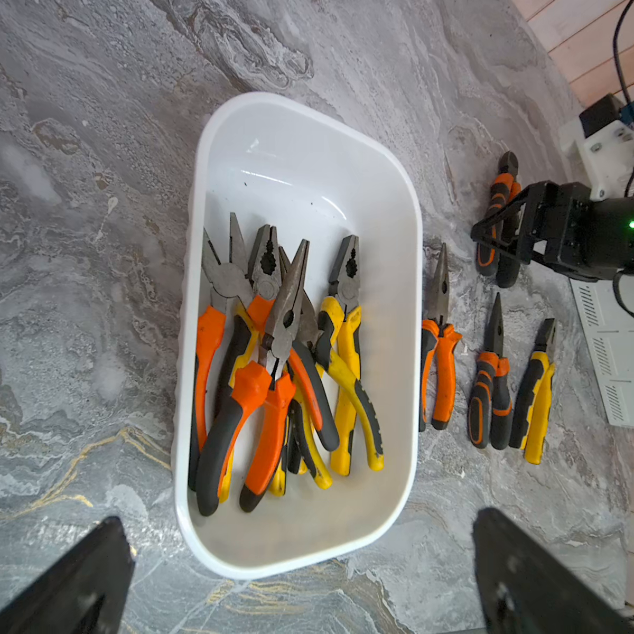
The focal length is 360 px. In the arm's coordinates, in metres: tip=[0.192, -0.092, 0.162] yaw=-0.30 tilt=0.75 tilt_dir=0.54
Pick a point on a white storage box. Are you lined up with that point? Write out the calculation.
White storage box: pixel (287, 168)
Spot straight below the gripper: (187, 434)
Gap right in the picture ≈ 0.072 m
Gap up in the picture ≈ 0.167 m
Picture right, in the arm's axes = (cos(yaw), sin(yaw)) = (cos(-0.30), sin(-0.30)) = (0.955, -0.296)
Picture up, in the arm's axes = (-sin(yaw), cos(yaw)) = (0.296, 0.955)
Move = gap right · picture right + gap up · picture up = 0.072 · (0.955, -0.296) + 0.167 · (0.296, 0.955) = (0.118, 0.138) m
Goal = tip + move = (0.192, -0.092) + (0.118, 0.138) = (0.310, 0.046) m
Distance to move = √(0.118² + 0.138²) = 0.182 m
Lined up (within 0.02 m)? 0.182 ≥ 0.02, so no
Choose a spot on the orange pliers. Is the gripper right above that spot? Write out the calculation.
Orange pliers: pixel (438, 342)
Spot straight below the gripper: (187, 434)
Gap right in the picture ≈ 0.232 m
Gap up in the picture ≈ 0.050 m
Picture right, in the arm's axes = (cos(yaw), sin(yaw)) = (cos(-0.30), sin(-0.30)) = (0.955, -0.296)
Picture up, in the arm's axes = (-sin(yaw), cos(yaw)) = (0.296, 0.955)
Move = gap right · picture right + gap up · picture up = 0.232 · (0.955, -0.296) + 0.050 · (0.296, 0.955) = (0.236, -0.021) m
Goal = tip + move = (0.192, -0.092) + (0.236, -0.021) = (0.428, -0.113) m
Distance to move = √(0.236² + (-0.021)²) = 0.237 m
Lined up (within 0.02 m)? 0.237 ≥ 0.02, so no
